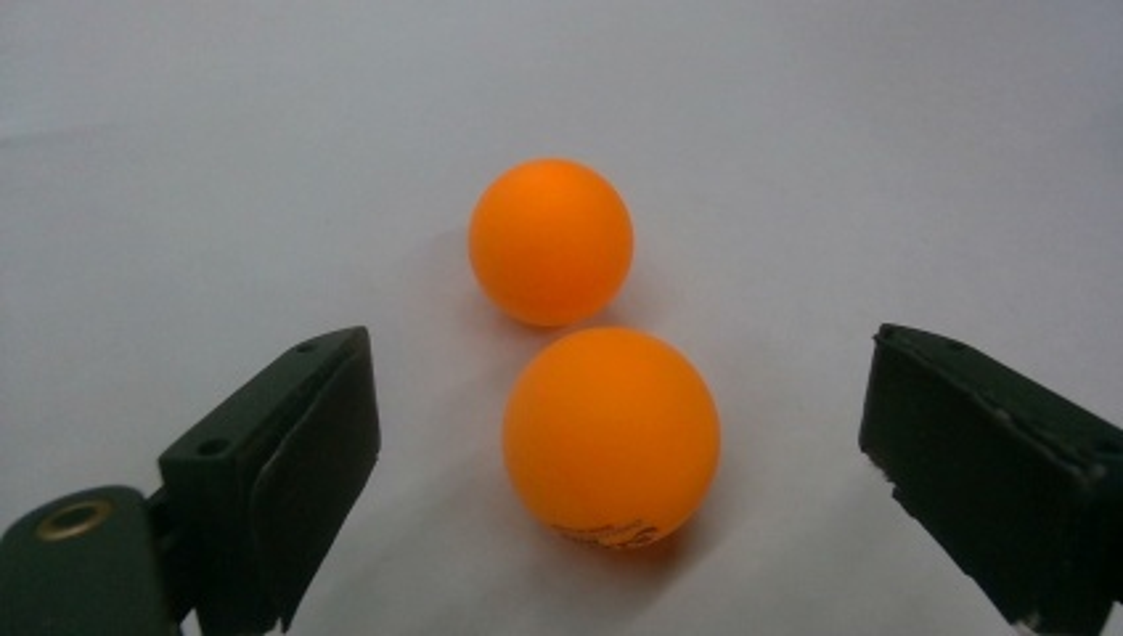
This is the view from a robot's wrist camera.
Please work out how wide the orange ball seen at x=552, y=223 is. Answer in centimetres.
About 3.7 centimetres.
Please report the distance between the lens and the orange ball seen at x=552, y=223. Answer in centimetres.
About 12.5 centimetres.
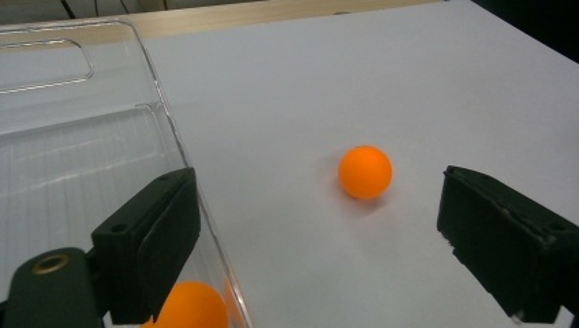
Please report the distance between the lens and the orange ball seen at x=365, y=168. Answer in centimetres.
About 20.9 centimetres.
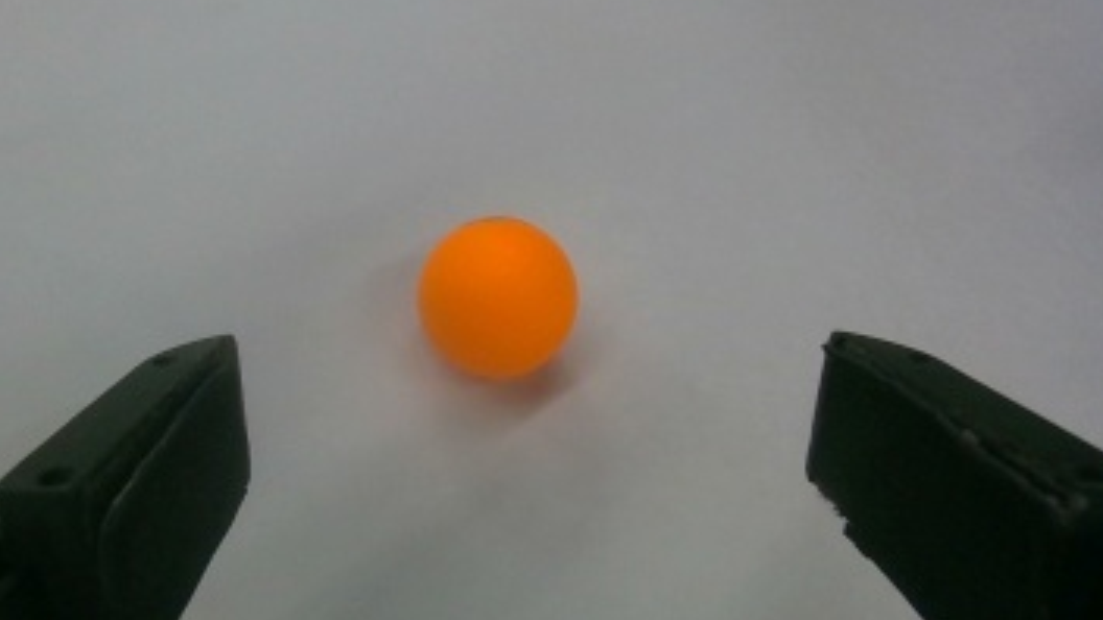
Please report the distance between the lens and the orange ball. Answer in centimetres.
About 15.5 centimetres.
